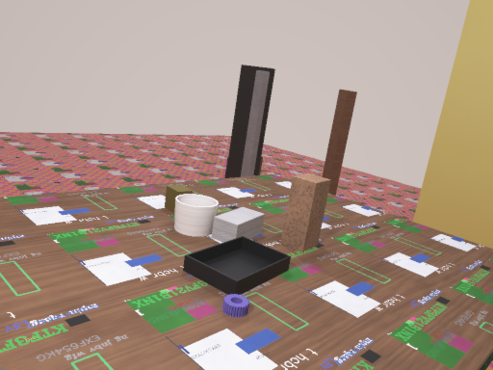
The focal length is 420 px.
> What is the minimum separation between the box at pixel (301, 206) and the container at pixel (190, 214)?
13.8 cm
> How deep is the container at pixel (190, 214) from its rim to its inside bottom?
5.6 cm
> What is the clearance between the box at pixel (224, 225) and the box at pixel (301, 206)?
5.4 cm
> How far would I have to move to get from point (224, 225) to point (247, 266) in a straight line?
11.7 cm
